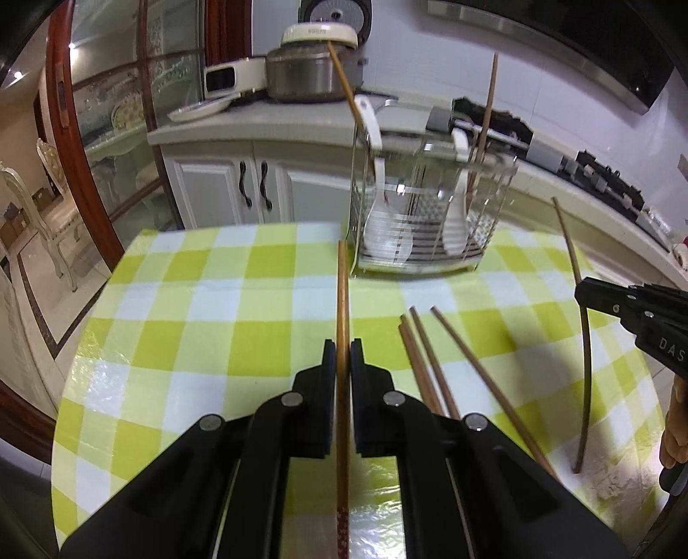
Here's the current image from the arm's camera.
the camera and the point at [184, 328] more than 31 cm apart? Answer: no
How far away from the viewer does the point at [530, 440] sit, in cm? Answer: Roughly 16 cm from the viewpoint.
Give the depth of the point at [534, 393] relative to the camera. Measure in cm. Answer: About 19 cm from the camera.
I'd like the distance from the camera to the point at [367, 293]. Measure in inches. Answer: That's 11 in.
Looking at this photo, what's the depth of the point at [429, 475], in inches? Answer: Around 2 in.
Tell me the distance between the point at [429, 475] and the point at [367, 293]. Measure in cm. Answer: It comes to 23 cm.
